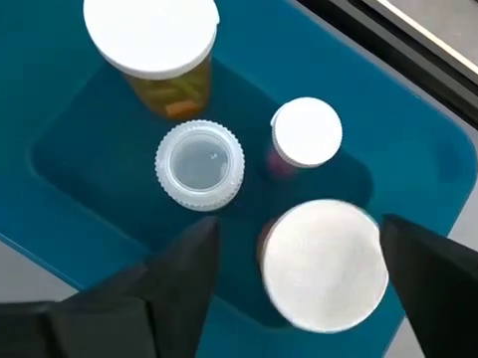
Which sits nearest the claw tips: the blue bin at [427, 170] or the white-capped bottle?

The white-capped bottle.

